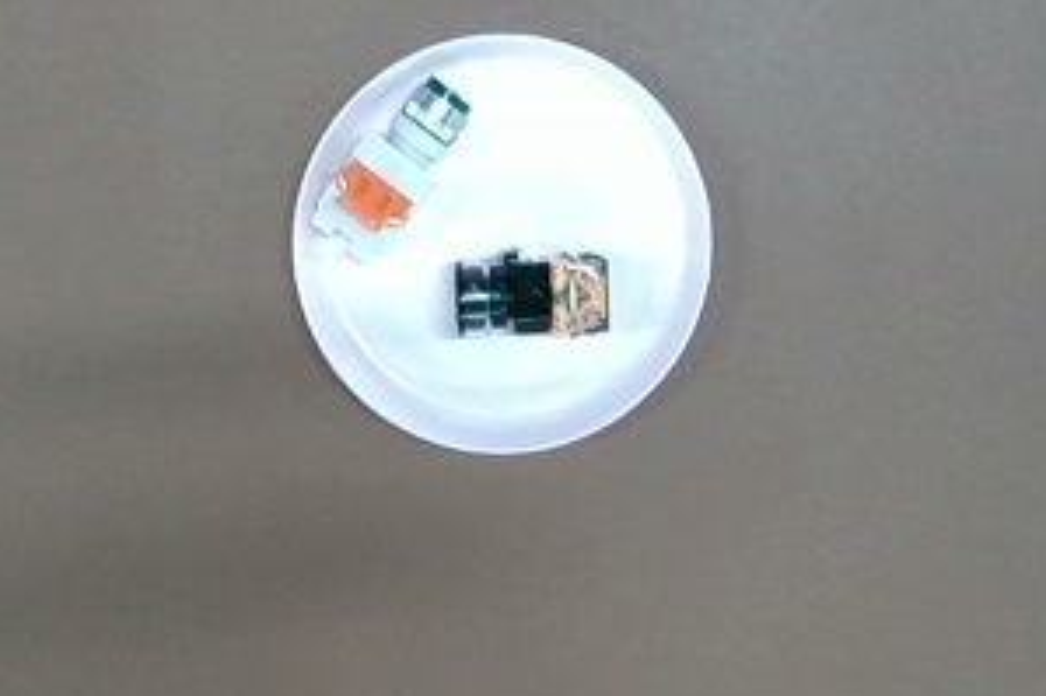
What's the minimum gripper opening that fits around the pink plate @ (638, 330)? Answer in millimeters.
186 millimeters

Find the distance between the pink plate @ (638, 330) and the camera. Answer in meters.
0.614 meters

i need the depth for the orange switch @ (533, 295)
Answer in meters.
0.605 meters

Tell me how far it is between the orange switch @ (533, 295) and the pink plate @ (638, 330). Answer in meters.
0.051 meters

